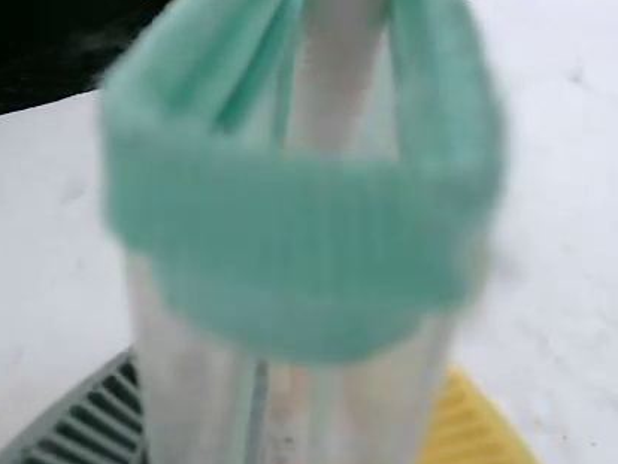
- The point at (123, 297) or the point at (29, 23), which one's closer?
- The point at (123, 297)
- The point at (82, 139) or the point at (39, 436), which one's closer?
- The point at (39, 436)
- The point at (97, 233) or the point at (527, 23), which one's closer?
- The point at (97, 233)
